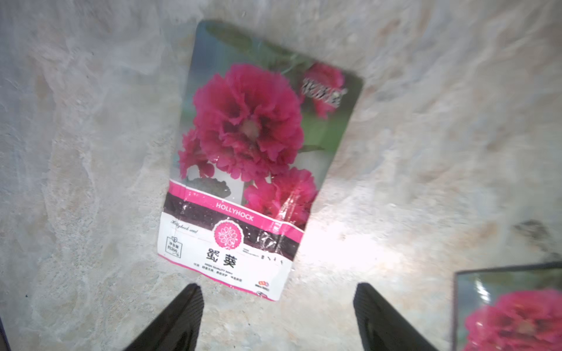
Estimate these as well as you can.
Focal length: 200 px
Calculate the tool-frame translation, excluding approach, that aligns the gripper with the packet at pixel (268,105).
Shift 0.6 cm to the left and 6.9 cm up.

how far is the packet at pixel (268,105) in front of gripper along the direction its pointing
8.0 cm along the approach axis.

